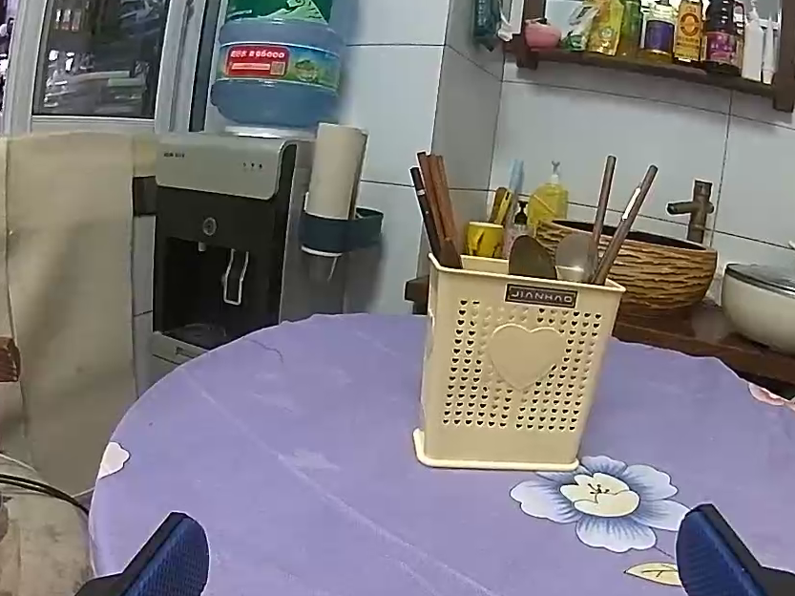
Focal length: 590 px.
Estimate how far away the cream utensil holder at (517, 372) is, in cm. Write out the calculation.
Real size ≈ 13.4 cm
Edge pixels: (425, 358), (598, 374)
Apparent size = √((598 - 425)² + (374 - 358)²) = 174 px
Distance = focal length × real size / apparent size = 590 × 13.4 / 174 = 45.4 cm
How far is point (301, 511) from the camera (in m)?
0.365
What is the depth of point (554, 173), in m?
1.401
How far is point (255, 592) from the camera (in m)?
0.284
